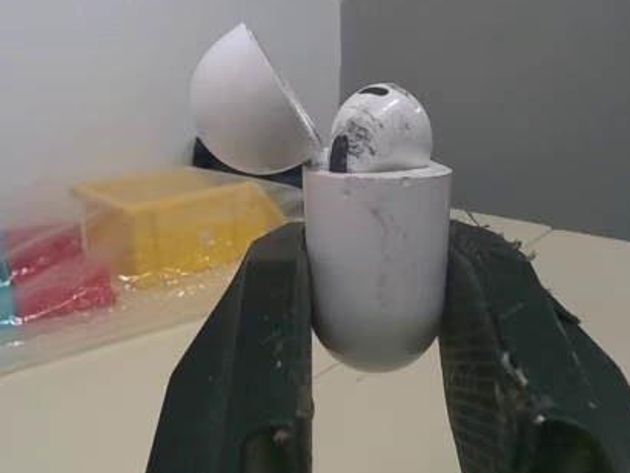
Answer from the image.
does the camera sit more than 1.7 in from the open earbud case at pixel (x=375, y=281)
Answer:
Yes.
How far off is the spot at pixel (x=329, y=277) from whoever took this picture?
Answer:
Depth: 3.2 in.
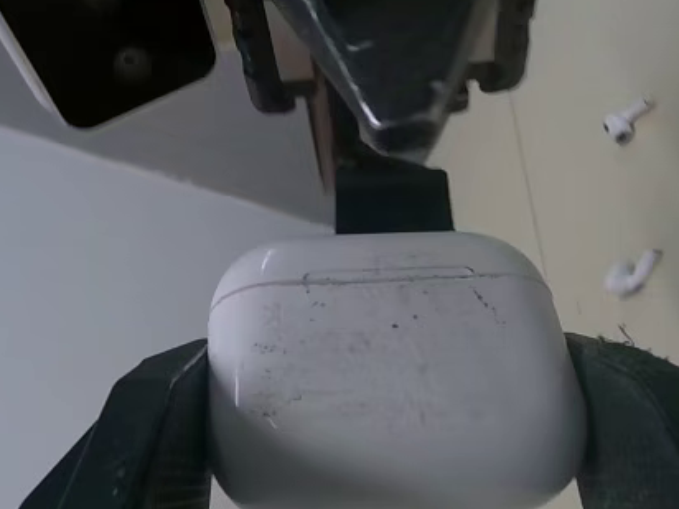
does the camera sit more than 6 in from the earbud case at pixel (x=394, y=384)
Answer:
No.
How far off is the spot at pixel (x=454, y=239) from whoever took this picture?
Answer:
Depth: 3.9 in.
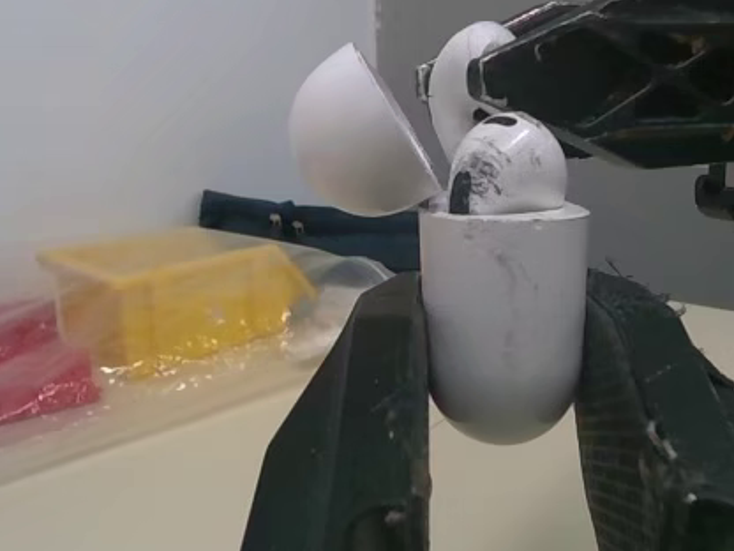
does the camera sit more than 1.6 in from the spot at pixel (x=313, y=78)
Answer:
Yes.
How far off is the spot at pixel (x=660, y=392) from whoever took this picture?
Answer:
Depth: 2.5 in.
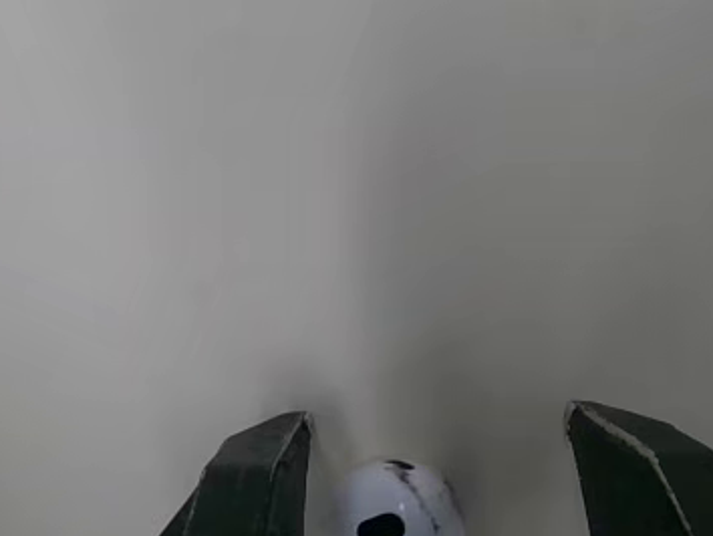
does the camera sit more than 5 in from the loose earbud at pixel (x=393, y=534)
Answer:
No.
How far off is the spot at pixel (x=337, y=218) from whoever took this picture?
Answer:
Depth: 3.7 in.
